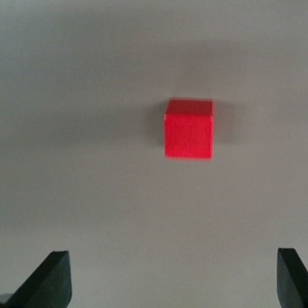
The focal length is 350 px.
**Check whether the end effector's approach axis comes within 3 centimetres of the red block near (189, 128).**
No

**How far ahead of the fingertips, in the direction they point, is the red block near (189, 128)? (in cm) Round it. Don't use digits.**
Nineteen centimetres

